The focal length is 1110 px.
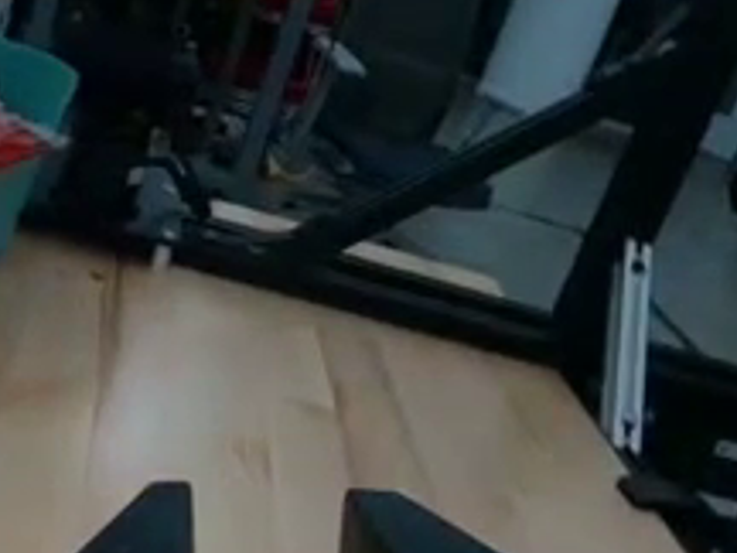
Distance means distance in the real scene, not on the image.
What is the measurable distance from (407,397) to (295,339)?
3.26 inches

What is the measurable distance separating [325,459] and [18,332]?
7.08 inches

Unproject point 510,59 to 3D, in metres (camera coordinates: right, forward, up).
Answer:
(0.559, 4.835, 0.895)

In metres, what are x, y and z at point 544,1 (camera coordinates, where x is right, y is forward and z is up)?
(0.686, 4.781, 1.116)

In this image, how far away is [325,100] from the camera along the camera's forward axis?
9.521ft

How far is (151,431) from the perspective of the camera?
53.7cm

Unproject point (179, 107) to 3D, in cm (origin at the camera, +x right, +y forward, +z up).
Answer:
(-12.7, 72.9, 11.1)

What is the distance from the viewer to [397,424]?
65.0cm

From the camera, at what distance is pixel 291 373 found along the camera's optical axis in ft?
2.179

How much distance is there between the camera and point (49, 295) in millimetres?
645

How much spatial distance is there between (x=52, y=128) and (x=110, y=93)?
0.069 meters

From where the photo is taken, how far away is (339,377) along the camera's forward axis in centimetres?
68.4

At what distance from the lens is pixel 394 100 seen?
291.5 centimetres

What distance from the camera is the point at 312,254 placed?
31.10 inches

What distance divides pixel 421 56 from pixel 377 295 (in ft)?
7.168

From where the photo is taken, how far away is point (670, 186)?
79.7 centimetres
